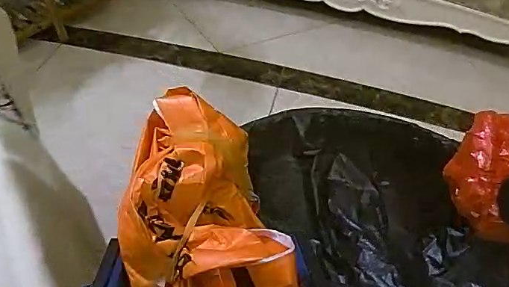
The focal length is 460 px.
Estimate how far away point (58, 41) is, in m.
1.345
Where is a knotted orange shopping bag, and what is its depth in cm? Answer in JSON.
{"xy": [210, 277], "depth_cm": 9.3}
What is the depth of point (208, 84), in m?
1.223
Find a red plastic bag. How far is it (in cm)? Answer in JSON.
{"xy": [501, 146], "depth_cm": 15.4}
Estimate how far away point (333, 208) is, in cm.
34.0
